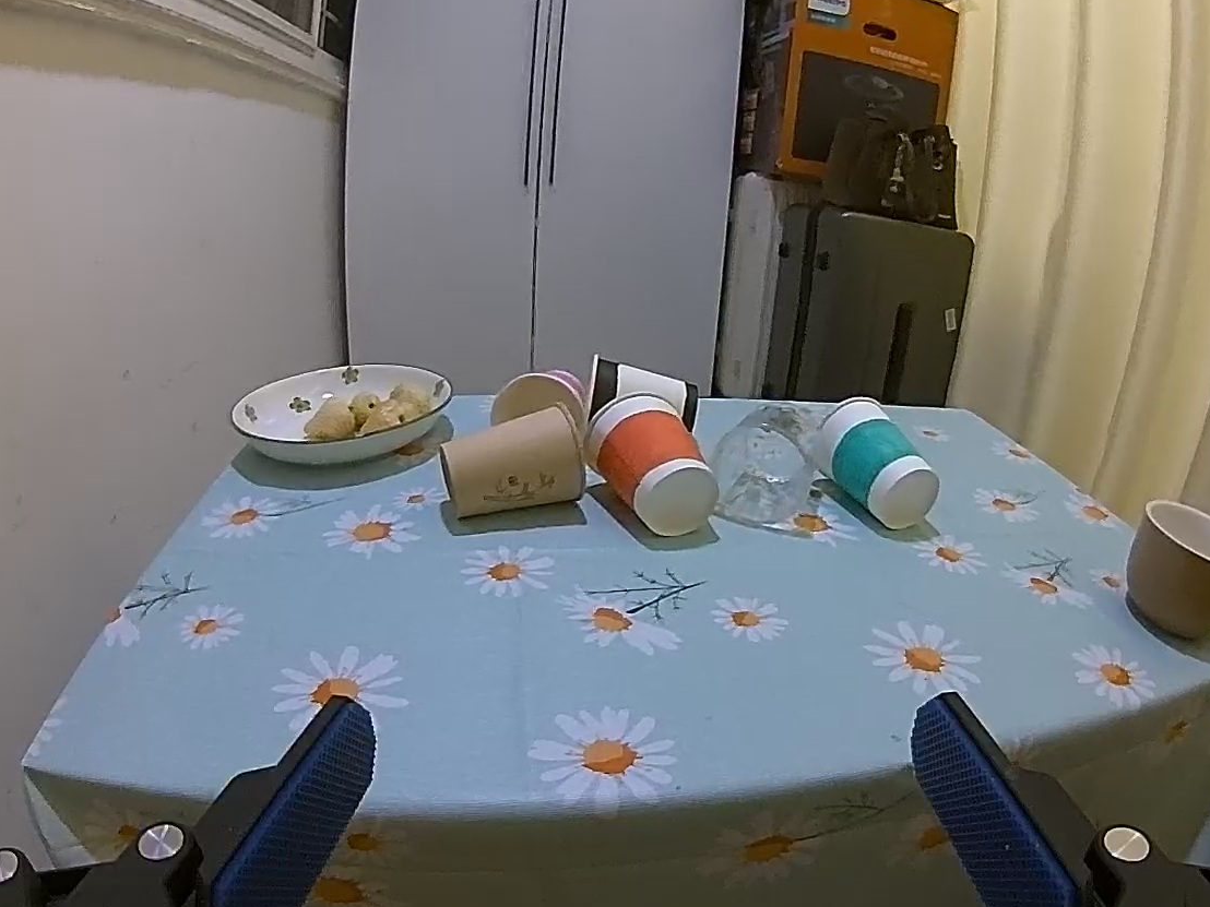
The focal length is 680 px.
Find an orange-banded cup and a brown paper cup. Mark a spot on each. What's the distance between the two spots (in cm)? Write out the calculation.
Orange-banded cup: pixel (641, 448), depth: about 44.6 cm
Brown paper cup: pixel (525, 462), depth: about 43.6 cm
Difference across the image: about 7.6 cm
Depth difference = 44.6 - 43.6 = 1.0 cm
Straight-line distance = sqrt(difference across the image^2 + depth difference^2) = sqrt(7.6^2 + 1.0^2) = 7.7 cm
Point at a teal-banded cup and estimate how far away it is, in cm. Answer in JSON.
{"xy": [865, 452], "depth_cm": 48.3}
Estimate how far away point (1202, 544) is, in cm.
38.4
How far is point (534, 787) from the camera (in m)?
0.257
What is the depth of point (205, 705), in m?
0.267
